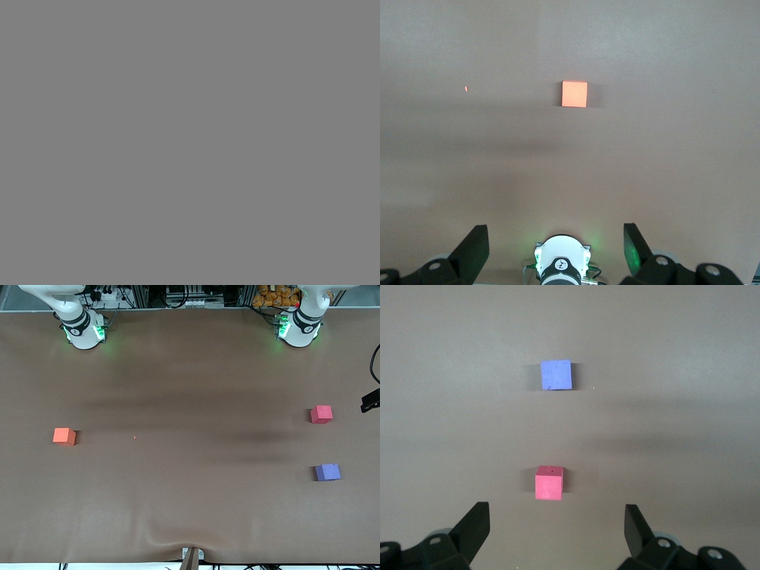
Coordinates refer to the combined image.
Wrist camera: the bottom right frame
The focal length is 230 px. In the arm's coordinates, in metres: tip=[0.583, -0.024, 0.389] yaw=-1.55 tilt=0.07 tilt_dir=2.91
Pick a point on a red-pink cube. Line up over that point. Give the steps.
Red-pink cube: pixel (550, 483)
Going straight down, the gripper lands at: (570, 430)
Offset right in the picture ~ -0.047 m
Offset up in the picture ~ -0.112 m
Picture right, in the arm's axes = (cos(yaw), sin(yaw)) = (cos(-1.55), sin(-1.55)) = (0.021, -1.000)
Picture up, in the arm's axes = (-sin(yaw), cos(yaw)) = (1.000, 0.021)
Move = offset right * picture right + offset up * picture up = -0.047 * (0.021, -1.000) + (-0.112) * (1.000, 0.021) = (-0.113, 0.045) m
Goal = tip + move = (0.583, -0.024) + (-0.113, 0.045) = (0.470, 0.021) m
Distance to move = sqrt((-0.113)**2 + 0.045**2) = 0.122 m
Already lined up (within 0.02 m)? 0.122 >= 0.02, so no
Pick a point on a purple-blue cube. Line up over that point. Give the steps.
Purple-blue cube: pixel (557, 375)
Going straight down, the gripper lands at: (570, 430)
Offset right in the picture ~ -0.023 m
Offset up in the picture ~ 0.125 m
Picture right, in the arm's axes = (cos(yaw), sin(yaw)) = (cos(-1.55), sin(-1.55)) = (0.021, -1.000)
Picture up, in the arm's axes = (-sin(yaw), cos(yaw)) = (1.000, 0.021)
Move = offset right * picture right + offset up * picture up = -0.023 * (0.021, -1.000) + 0.125 * (1.000, 0.021) = (0.125, 0.026) m
Goal = tip + move = (0.583, -0.024) + (0.125, 0.026) = (0.708, 0.002) m
Distance to move = sqrt(0.125**2 + 0.026**2) = 0.128 m
Already lined up (within 0.02 m)? 0.128 >= 0.02, so no
